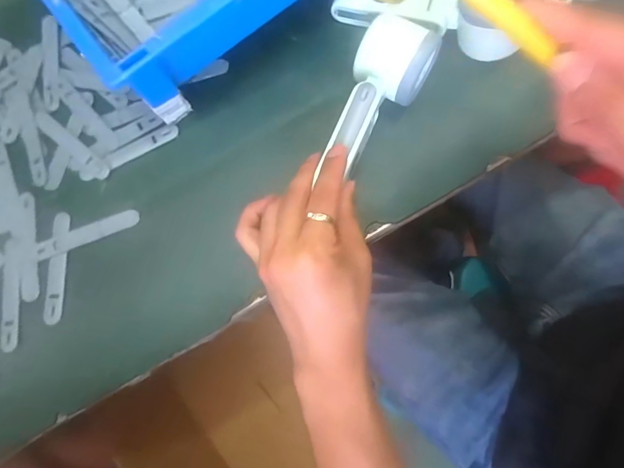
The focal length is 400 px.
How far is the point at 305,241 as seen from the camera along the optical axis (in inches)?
10.37

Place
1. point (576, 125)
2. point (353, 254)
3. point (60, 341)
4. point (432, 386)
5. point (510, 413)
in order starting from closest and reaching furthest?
point (576, 125) < point (353, 254) < point (60, 341) < point (510, 413) < point (432, 386)

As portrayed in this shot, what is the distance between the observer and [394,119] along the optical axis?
35.2 centimetres

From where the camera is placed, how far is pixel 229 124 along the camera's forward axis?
1.174 feet

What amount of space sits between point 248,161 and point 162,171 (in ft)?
0.251

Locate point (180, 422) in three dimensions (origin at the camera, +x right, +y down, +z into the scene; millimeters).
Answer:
(-226, 323, 692)

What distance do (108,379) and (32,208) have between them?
6.48 inches

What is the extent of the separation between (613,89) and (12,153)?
452 millimetres

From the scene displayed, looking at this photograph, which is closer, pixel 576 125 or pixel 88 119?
pixel 576 125

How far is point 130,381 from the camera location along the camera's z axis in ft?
1.040

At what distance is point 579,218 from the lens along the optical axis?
1.630 ft

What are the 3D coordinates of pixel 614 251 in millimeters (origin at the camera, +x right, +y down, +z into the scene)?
(360, 21, 477)

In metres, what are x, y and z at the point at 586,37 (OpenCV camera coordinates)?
(0.134, -0.096, 0.196)

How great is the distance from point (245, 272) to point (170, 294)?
0.064 m

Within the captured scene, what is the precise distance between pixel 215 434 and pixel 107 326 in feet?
1.505

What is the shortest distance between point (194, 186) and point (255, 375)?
0.513 meters

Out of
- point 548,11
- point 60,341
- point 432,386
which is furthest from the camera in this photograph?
point 432,386

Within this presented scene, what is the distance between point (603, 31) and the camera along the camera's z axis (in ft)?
0.634

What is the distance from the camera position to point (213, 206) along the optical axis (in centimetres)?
34.9

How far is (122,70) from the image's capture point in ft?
0.921

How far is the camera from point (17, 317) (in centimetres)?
33.2

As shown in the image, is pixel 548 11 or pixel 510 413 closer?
pixel 548 11

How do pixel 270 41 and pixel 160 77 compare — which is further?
pixel 270 41
